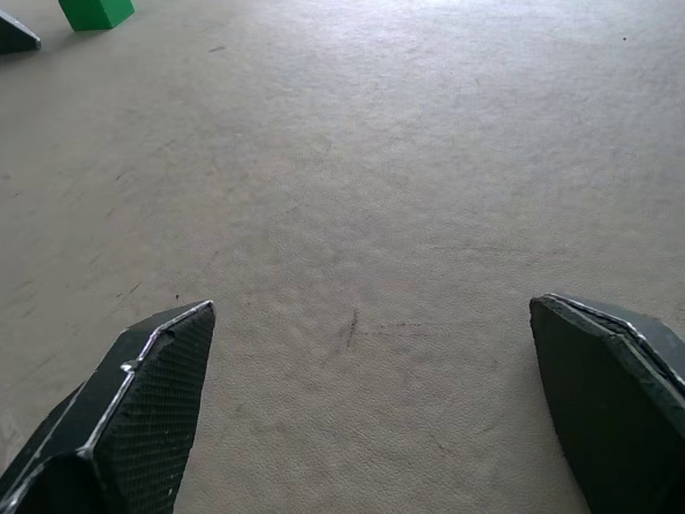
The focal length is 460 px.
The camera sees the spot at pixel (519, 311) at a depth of 4 in.
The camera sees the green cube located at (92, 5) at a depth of 11 in.
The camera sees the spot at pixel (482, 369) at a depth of 4 in.
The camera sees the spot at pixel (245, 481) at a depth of 4 in.
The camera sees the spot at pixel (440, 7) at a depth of 10 in.
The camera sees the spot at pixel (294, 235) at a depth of 5 in.
